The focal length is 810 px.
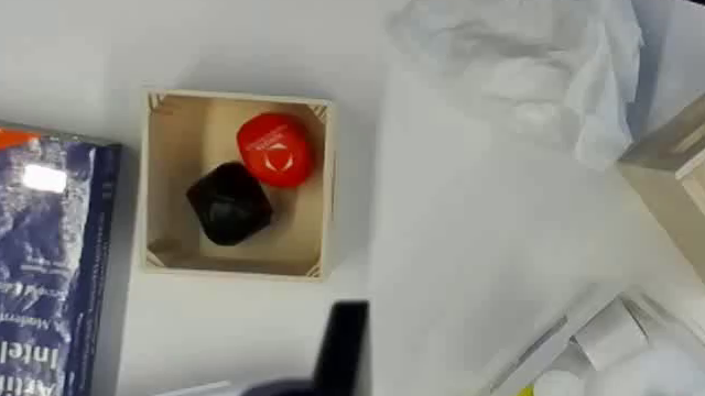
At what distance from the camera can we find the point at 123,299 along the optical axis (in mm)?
652

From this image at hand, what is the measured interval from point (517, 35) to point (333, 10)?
0.460ft

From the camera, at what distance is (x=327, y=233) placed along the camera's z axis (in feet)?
1.91

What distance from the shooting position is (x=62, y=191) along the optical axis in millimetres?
600

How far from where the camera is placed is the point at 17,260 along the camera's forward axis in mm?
605

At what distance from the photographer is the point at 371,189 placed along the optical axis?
2.084 feet

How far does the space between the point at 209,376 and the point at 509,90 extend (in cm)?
32.5

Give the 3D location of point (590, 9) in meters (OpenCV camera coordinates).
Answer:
(0.178, -0.140, 0.594)

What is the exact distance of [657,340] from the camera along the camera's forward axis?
0.62 m

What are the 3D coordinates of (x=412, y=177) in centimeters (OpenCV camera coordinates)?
(4.8, -1.6, 63.3)

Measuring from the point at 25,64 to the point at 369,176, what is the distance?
0.887 ft

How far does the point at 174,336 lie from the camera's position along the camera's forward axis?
25.67 inches

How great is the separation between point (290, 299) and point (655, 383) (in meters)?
0.30

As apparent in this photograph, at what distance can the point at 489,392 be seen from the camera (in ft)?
2.08

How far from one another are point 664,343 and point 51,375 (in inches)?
18.46

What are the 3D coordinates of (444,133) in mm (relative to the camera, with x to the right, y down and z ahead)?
(72, -50, 628)

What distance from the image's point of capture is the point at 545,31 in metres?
0.60

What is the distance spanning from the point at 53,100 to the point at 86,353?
193 mm
